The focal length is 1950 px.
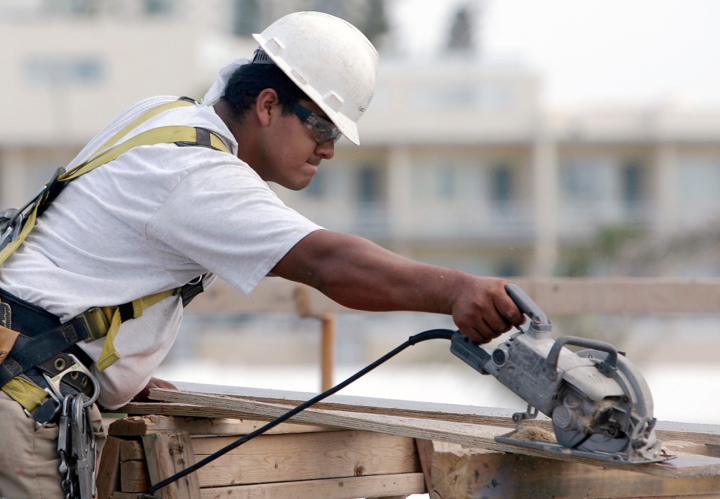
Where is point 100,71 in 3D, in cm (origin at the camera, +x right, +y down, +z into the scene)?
(-978, -671, 7350)

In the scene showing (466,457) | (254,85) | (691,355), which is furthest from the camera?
(691,355)

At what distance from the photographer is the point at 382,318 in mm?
68312

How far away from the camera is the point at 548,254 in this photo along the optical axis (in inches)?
2795

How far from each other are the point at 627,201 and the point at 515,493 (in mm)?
71029

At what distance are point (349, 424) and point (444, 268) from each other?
2.24 feet

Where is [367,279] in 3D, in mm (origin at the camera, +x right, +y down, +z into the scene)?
(16, 65, 4277)

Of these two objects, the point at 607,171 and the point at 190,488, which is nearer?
the point at 190,488

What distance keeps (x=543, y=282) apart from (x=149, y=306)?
497 centimetres

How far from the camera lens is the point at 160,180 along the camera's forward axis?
4.50 metres

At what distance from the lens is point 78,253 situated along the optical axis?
4.75 meters

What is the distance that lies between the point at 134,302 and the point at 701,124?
2699 inches

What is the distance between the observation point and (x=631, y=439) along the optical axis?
395 centimetres

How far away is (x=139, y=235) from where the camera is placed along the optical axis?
4680 mm

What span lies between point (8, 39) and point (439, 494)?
70638 millimetres

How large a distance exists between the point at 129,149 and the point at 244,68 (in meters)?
0.70

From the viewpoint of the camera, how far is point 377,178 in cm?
7487

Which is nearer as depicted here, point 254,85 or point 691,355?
point 254,85

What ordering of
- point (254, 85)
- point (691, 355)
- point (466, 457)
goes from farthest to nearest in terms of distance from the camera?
point (691, 355) > point (254, 85) > point (466, 457)

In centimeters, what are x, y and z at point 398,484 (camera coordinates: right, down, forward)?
(11, 65, 542)

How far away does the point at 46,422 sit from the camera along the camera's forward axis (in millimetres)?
4582

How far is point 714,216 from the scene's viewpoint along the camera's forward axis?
35844 millimetres
